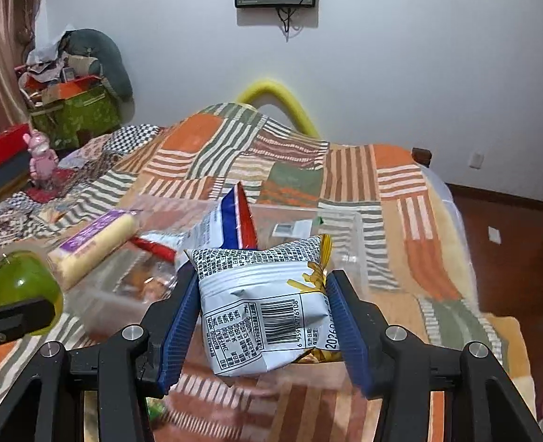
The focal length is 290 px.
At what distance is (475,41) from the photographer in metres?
0.989

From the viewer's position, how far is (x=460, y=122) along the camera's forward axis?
1.279 m

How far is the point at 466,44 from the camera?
3.340ft

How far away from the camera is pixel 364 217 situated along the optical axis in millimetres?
510

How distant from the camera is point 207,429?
6.76 inches

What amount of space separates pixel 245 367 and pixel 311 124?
151.6cm

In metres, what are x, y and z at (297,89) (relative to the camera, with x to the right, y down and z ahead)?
(0.137, -0.676, 1.390)

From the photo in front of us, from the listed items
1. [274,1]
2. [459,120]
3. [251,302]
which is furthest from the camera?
[459,120]

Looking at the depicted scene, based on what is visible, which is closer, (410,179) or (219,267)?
(219,267)

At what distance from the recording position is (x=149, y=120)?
163.3cm

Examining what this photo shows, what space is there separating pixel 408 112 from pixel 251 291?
154.9 cm

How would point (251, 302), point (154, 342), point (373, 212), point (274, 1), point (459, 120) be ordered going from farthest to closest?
1. point (459, 120)
2. point (274, 1)
3. point (373, 212)
4. point (251, 302)
5. point (154, 342)

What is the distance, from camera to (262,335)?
0.098 metres

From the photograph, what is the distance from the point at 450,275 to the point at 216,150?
1.870 ft

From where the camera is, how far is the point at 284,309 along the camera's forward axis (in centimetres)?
9.7

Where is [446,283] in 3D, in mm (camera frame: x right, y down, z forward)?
(243, 89, 346)

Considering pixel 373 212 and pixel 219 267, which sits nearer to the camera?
pixel 219 267

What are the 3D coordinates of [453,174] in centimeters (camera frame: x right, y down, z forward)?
(109.2, -26.6, 147.5)

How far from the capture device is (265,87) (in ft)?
4.569

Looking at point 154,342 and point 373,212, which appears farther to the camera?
point 373,212

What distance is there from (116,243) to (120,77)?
5.322 feet

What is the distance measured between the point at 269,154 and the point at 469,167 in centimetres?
139.3

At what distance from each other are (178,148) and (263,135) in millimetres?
235
